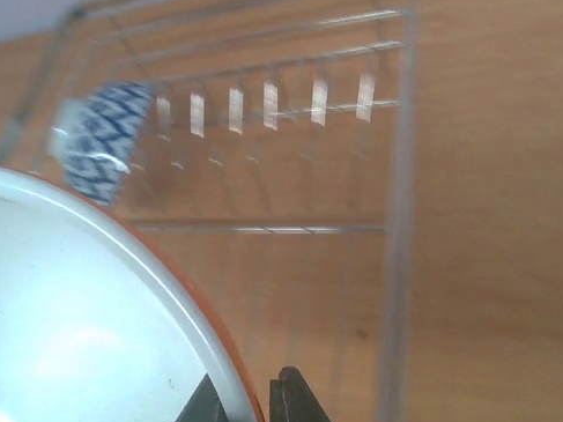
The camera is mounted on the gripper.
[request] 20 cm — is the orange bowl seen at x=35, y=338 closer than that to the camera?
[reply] Yes.
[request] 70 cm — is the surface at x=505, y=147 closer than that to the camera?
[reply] Yes.
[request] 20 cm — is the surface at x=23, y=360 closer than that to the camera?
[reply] Yes.
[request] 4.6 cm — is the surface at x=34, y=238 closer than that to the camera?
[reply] No.
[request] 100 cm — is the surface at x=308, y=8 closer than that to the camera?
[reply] Yes.
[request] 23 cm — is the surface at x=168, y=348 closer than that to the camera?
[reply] Yes.
